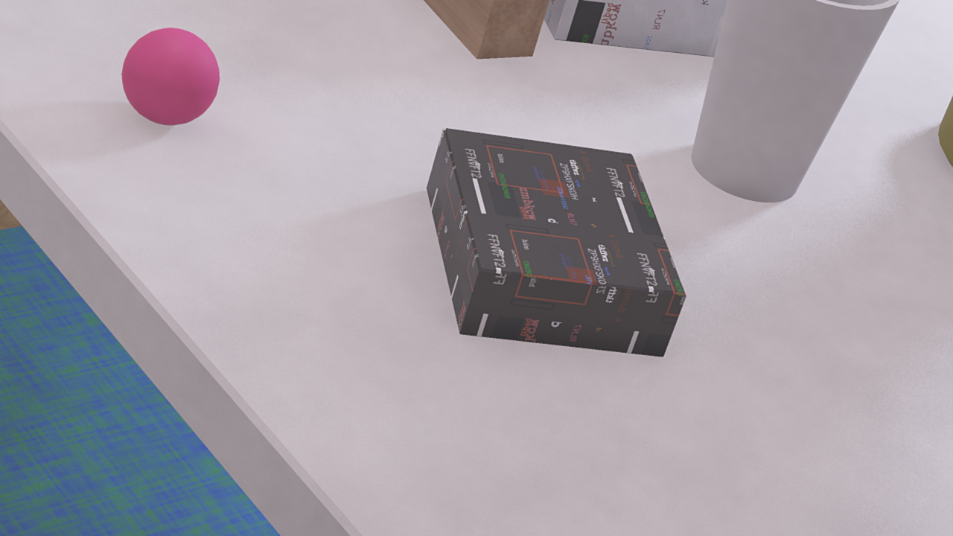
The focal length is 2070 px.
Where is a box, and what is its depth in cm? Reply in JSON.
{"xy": [552, 245], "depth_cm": 72.8}
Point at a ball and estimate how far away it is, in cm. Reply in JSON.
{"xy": [170, 76], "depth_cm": 76.0}
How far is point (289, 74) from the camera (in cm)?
83.9
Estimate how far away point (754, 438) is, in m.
0.714
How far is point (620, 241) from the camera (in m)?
0.741
